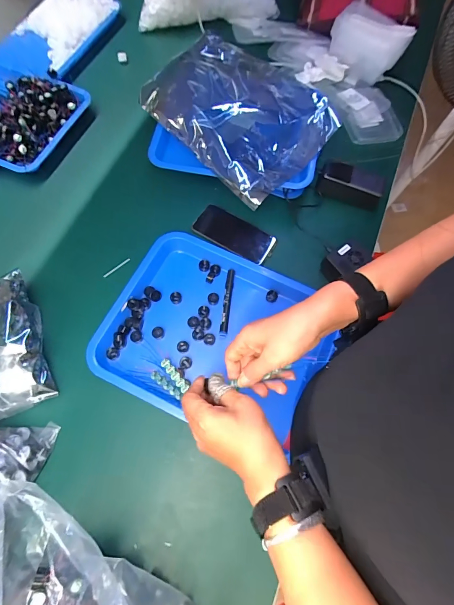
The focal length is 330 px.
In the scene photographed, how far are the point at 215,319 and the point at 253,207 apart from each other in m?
0.23

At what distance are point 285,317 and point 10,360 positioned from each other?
0.44 meters

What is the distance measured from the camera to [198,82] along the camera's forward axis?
2.179 ft

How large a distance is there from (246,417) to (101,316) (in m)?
0.41

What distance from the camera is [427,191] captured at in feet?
4.94

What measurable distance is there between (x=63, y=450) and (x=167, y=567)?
0.791ft

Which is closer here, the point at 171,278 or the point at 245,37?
the point at 171,278

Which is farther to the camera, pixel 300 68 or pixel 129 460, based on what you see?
pixel 300 68

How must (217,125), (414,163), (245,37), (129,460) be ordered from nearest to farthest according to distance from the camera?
(129,460), (217,125), (245,37), (414,163)

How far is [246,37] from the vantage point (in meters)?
0.76

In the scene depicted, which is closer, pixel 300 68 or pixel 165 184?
pixel 165 184

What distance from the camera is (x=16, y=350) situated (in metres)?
0.52

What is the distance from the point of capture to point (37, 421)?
537 mm

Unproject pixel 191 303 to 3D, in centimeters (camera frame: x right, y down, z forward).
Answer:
(-6.4, 0.1, 59.9)

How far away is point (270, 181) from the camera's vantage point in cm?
63.1

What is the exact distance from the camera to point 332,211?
2.338 feet

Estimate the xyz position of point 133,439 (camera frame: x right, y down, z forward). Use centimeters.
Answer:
(-17.0, 24.9, 59.2)

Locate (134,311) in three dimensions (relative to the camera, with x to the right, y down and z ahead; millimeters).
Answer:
(-165, 16, 581)

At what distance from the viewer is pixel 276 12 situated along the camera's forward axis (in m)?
0.79

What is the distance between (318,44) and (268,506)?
944 mm

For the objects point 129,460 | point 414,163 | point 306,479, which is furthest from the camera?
point 414,163

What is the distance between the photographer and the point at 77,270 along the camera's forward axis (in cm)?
61.4

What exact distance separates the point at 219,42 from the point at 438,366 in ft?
2.36
